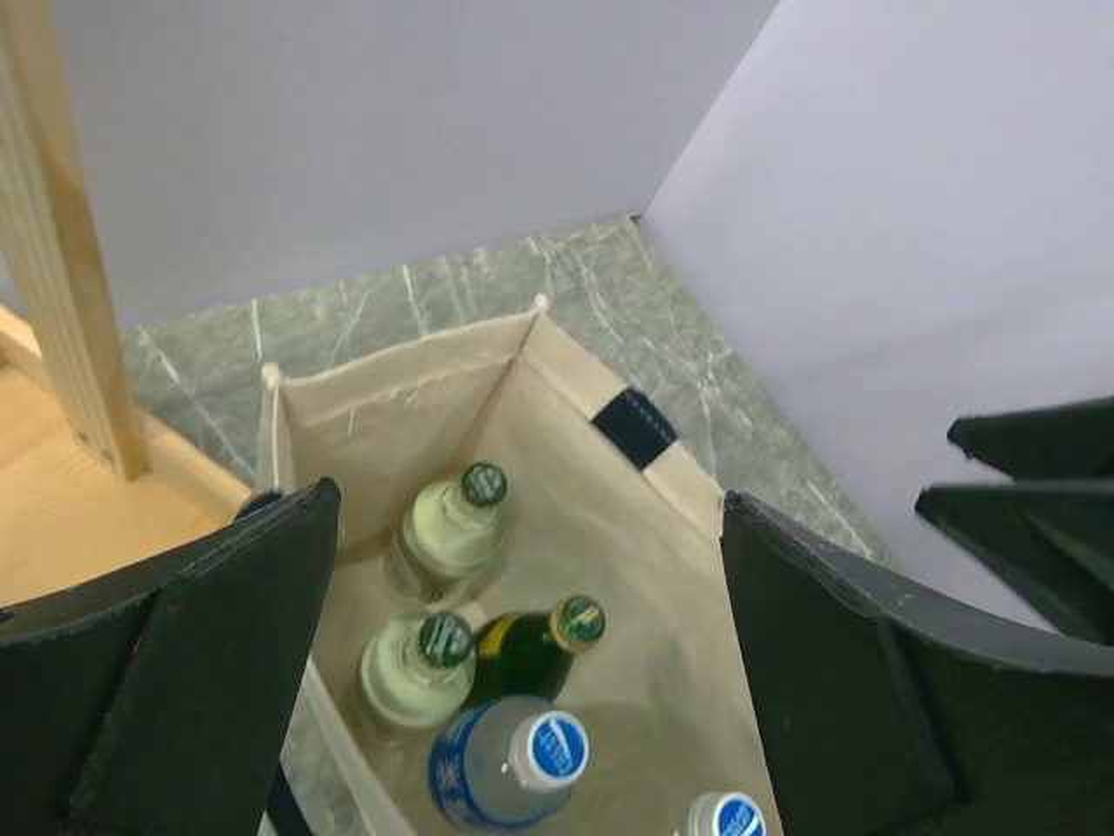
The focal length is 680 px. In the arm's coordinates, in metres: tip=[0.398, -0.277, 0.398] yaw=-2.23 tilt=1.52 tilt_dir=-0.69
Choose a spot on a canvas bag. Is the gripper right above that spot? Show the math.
Canvas bag: pixel (505, 391)
Where the gripper would land: (318, 771)
Error right in the image ≈ 0.043 m
Error up in the image ≈ 0.166 m
Image right, in the arm's axes = (cos(yaw), sin(yaw)) = (cos(-2.23), sin(-2.23)) = (-0.612, -0.790)
Image up, in the arm's axes = (-sin(yaw), cos(yaw)) = (0.790, -0.612)
Move = error right × image right + error up × image up = 0.043 × (-0.612, -0.790) + 0.166 × (0.790, -0.612) = (0.105, -0.136) m
New position = tip + move = (0.398, -0.277) + (0.105, -0.136) = (0.503, -0.413) m
Distance to move = √(0.105² + (-0.136)²) = 0.172 m
Lined up (within 0.02 m)? 0.172 ≥ 0.02, so no
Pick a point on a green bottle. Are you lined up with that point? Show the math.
Green bottle: pixel (528, 652)
Where the gripper would land: (318, 771)
Error right in the image ≈ 0.089 m
Error up in the image ≈ 0.049 m
Image right, in the arm's axes = (cos(yaw), sin(yaw)) = (cos(-2.23), sin(-2.23)) = (-0.612, -0.790)
Image up, in the arm's axes = (-sin(yaw), cos(yaw)) = (0.790, -0.612)
Move = error right × image right + error up × image up = 0.089 × (-0.612, -0.790) + 0.049 × (0.790, -0.612) = (-0.016, -0.100) m
New position = tip + move = (0.398, -0.277) + (-0.016, -0.100) = (0.382, -0.377) m
Distance to move = √((-0.016)² + (-0.100)²) = 0.101 m
Lined up (within 0.02 m)? 0.101 ≥ 0.02, so no
